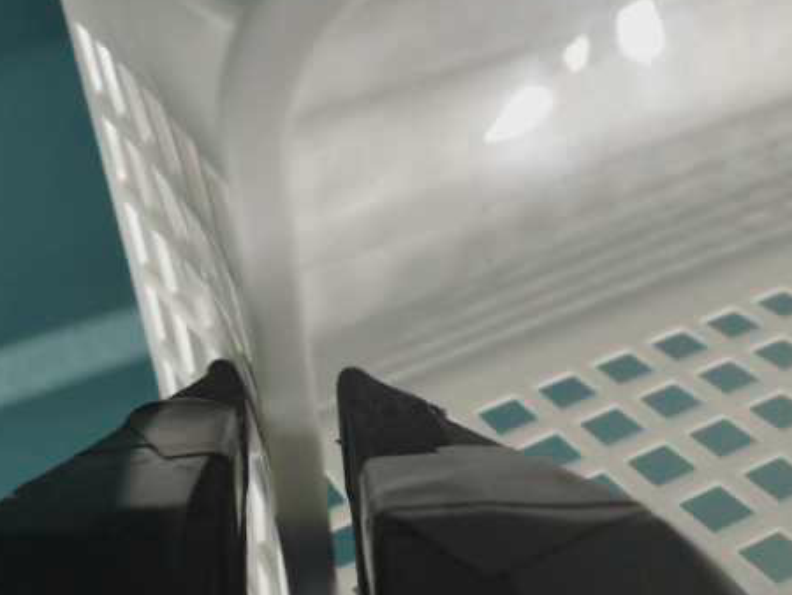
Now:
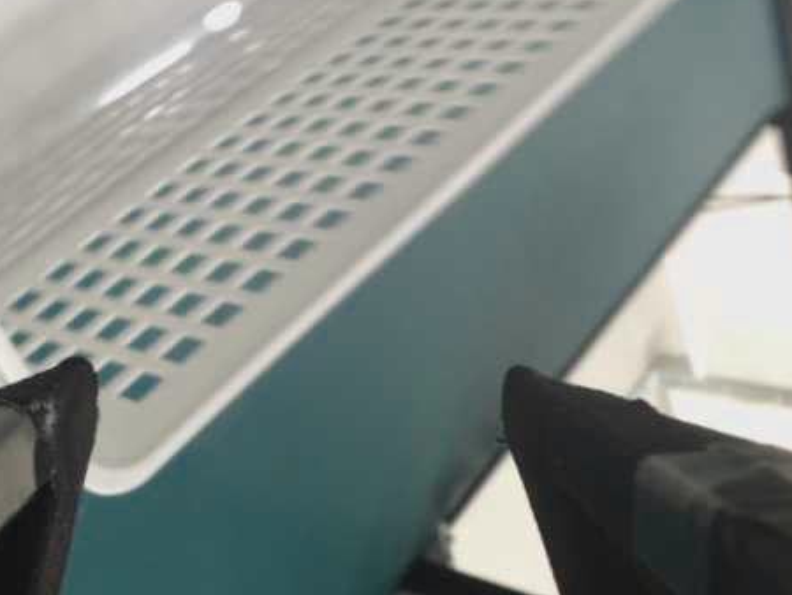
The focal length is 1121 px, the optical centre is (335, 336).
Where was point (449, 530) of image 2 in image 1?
out of view
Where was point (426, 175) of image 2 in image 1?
out of view
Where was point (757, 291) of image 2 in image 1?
out of view
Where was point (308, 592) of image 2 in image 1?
out of view
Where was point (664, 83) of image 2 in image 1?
out of view
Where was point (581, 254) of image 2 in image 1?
out of view
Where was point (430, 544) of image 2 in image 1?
out of view
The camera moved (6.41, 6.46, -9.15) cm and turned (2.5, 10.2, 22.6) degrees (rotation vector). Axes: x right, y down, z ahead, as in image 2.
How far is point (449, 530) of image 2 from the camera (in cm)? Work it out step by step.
Match in image 1: out of view, so can't triangulate
Depth by eye ~ 54.7 cm
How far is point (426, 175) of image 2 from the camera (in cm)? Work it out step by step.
Match in image 1: out of view, so can't triangulate
Depth by eye ~ 32.2 cm
